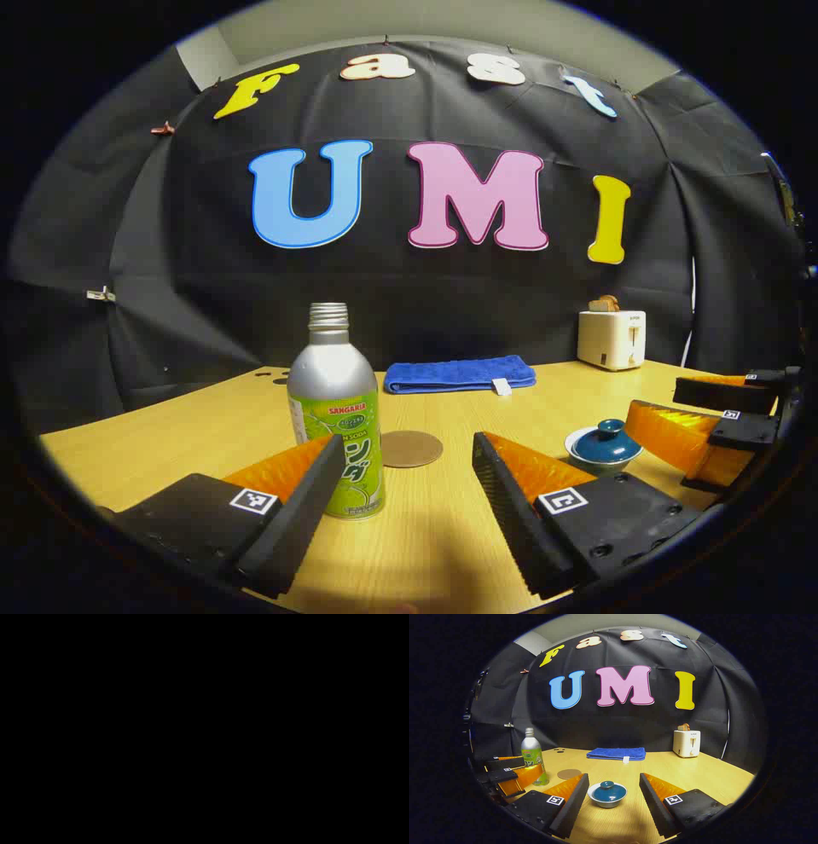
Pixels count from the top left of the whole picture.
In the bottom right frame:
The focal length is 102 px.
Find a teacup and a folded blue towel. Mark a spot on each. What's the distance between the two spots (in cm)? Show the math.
Teacup: at (607, 794), depth ≈ 15.3 cm
Folded blue towel: at (617, 754), depth ≈ 63.3 cm
Difference in the image plane ≈ 4.3 cm
Depth difference = 63.3 − 15.3 = 48.0 cm
Straight-line distance = √(difference in the image plane² + depth difference²) = √(4.3² + 48.0²) = 48.2 cm
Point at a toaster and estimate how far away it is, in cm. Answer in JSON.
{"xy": [686, 743], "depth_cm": 45.8}
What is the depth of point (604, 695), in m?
0.67
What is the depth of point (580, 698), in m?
0.70
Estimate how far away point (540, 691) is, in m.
0.71
